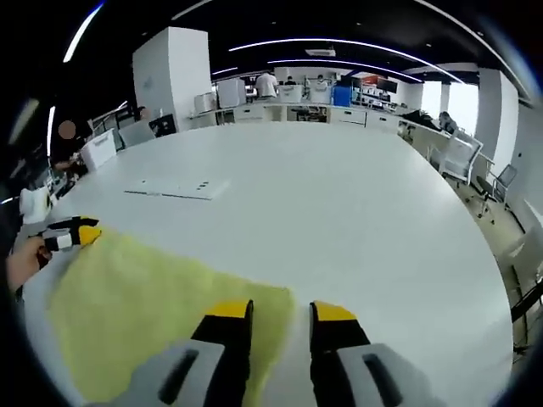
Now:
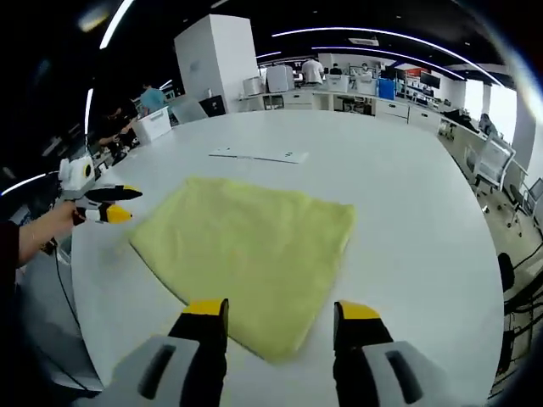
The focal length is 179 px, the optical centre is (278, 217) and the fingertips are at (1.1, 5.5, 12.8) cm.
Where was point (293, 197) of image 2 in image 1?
[186, 271]
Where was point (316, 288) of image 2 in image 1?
out of view
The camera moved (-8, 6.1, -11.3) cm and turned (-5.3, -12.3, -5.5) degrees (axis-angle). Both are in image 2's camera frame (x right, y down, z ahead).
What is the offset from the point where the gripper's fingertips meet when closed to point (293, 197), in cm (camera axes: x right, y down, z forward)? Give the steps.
Same point in image 1: (186, 271)
Lens distortion: too large to triangulate
Depth ≈ 28.3 cm
Right of the camera = (x − centre x) × depth ÷ focal length = (293 − 278) × 28.3 ÷ 179 = 2.4 cm
Down from the camera = (y − centre y) × depth ÷ focal length = (197 − 217) × 28.3 ÷ 179 = -3.2 cm
Offset = (right, down, depth) − fingertips = (2.4, -3.2, 28.3) − (1.1, 5.5, 12.8) = (1.3, -8.7, 15.5) cm
Between the fingers? no
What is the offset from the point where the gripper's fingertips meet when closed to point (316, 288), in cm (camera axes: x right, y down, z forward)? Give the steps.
Same point in image 1: out of view, so can't triangulate
Depth ≈ 17.0 cm
Right of the camera ≈ 3.8 cm
Down from the camera ≈ 7.3 cm
Offset = (right, down, depth) − fingertips = (3.8, 7.3, 17.0) − (1.1, 5.5, 12.8) = (2.7, 1.8, 4.2) cm
Between the fingers? no
